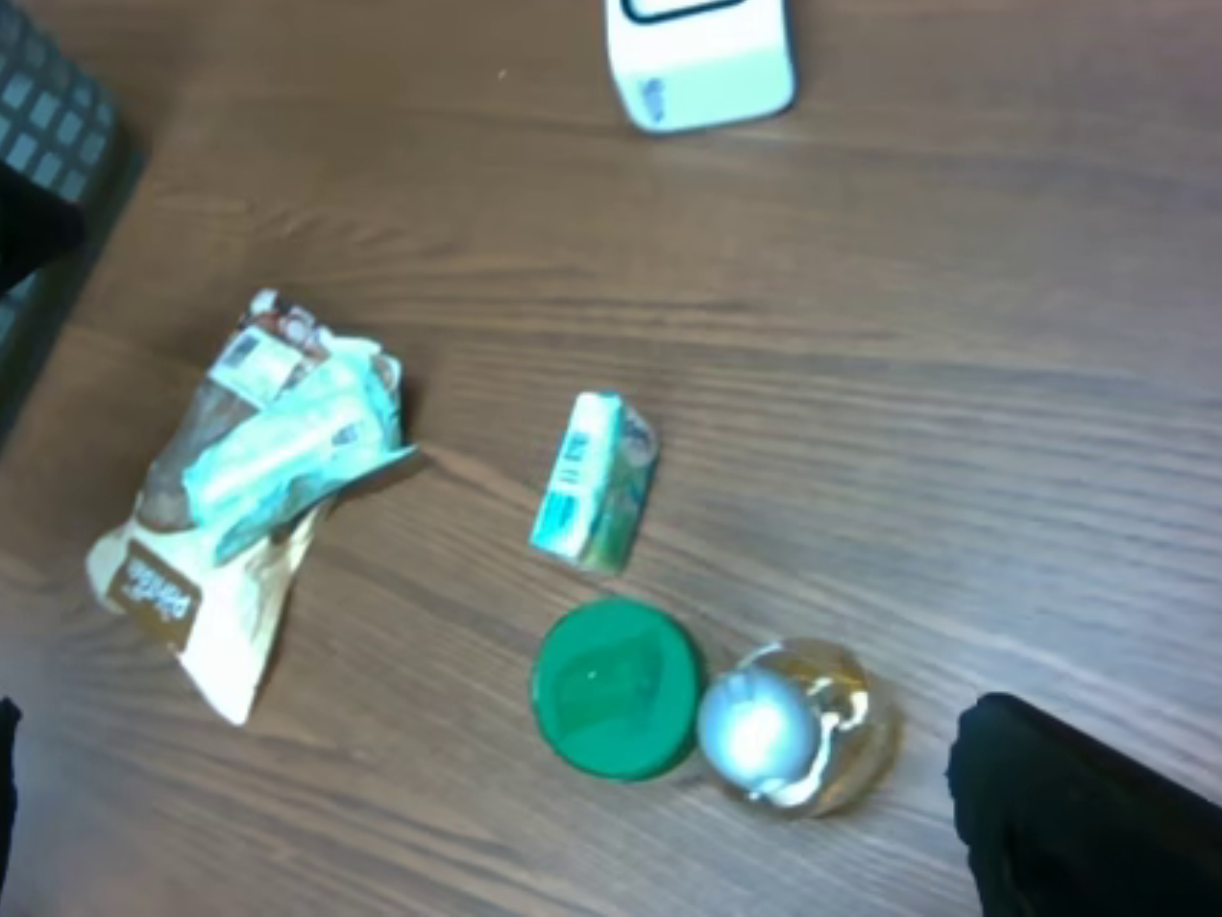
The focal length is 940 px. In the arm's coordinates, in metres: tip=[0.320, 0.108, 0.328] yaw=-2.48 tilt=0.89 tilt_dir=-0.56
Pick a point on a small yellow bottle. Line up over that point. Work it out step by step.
Small yellow bottle: at (799, 719)
Going straight down, the gripper lands at: (771, 761)
Gap right in the image ≈ 0.008 m
Gap up in the image ≈ 0.010 m
Image right, in the arm's axes = (cos(yaw), sin(yaw)) = (cos(-2.48), sin(-2.48)) = (-0.789, -0.614)
Image up, in the arm's axes = (-sin(yaw), cos(yaw)) = (0.614, -0.789)
Move = gap right × image right + gap up × image up = 0.008 × (-0.789, -0.614) + 0.010 × (0.614, -0.789) = (0.000, -0.013) m
Target = tip + move = (0.320, 0.108) + (0.000, -0.013) = (0.320, 0.095) m
Distance to move = √(0.000² + (-0.013)²) = 0.013 m
Lined up before moving (within 0.02 m)? 0.013 < 0.02, so yes
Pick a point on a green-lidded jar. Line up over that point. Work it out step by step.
Green-lidded jar: at (615, 687)
Going straight down, the gripper lands at: (771, 761)
Gap right in the image ≈ -0.067 m
Gap up in the image ≈ 0.027 m
Image right, in the arm's axes = (cos(yaw), sin(yaw)) = (cos(-2.48), sin(-2.48)) = (-0.789, -0.614)
Image up, in the arm's axes = (-sin(yaw), cos(yaw)) = (0.614, -0.789)
Move = gap right × image right + gap up × image up = -0.067 × (-0.789, -0.614) + 0.027 × (0.614, -0.789) = (0.069, 0.020) m
Target = tip + move = (0.320, 0.108) + (0.069, 0.020) = (0.389, 0.128) m
Distance to move = √(0.069² + 0.020²) = 0.072 m
Lined up before moving (within 0.02 m)? 0.072 ≥ 0.02, so no
